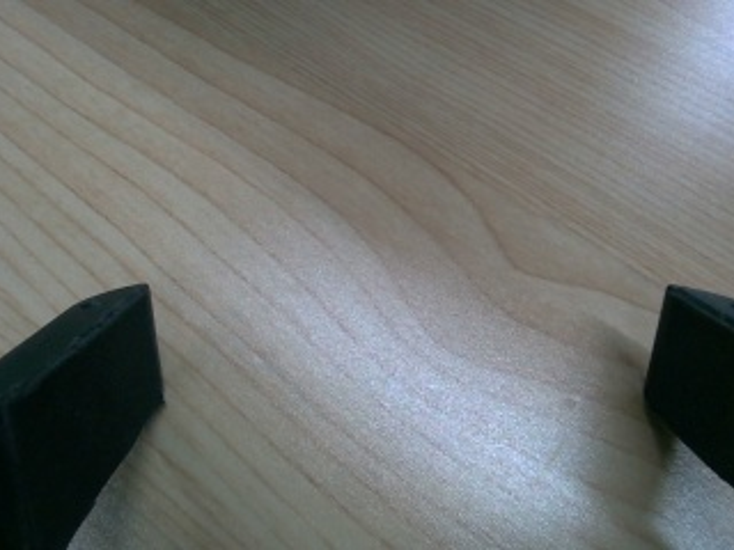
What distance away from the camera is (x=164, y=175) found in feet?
0.398

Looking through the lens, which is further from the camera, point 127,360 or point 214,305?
point 214,305

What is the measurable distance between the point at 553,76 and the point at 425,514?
11.6 cm

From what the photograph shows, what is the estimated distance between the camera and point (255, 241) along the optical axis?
11.4 cm

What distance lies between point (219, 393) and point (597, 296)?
0.273 feet

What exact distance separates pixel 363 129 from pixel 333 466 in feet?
0.267

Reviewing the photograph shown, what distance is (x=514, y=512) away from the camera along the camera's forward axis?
0.092 metres

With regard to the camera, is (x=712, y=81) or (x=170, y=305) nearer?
(x=170, y=305)

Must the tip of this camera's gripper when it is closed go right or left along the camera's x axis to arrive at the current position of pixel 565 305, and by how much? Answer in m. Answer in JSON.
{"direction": "right", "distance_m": 0.036}

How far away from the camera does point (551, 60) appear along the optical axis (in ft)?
0.458

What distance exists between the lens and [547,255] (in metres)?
0.114

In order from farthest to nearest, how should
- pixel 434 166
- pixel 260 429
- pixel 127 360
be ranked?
pixel 434 166
pixel 260 429
pixel 127 360

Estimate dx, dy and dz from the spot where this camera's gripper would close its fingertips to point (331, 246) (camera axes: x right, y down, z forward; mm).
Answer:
(-15, -13, 2)

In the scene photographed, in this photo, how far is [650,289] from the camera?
0.111 metres

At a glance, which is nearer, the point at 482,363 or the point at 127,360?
the point at 127,360

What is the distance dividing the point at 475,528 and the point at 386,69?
114 mm

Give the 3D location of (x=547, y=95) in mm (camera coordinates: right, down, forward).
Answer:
(48, -48, 134)

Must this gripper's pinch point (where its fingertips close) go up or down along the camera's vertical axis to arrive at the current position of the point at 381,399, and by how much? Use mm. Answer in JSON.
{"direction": "down", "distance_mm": 19}

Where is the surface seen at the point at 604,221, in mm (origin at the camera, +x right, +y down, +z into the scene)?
(56, -13, 118)

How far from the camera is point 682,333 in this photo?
0.079 meters

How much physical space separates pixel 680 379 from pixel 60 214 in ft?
0.431

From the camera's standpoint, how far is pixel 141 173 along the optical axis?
0.122 metres

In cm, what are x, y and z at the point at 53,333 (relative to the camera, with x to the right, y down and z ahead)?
(-4.2, 0.8, 6.6)

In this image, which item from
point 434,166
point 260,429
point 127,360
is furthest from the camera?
point 434,166

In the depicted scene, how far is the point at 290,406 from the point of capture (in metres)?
0.099

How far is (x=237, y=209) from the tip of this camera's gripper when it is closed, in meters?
0.044
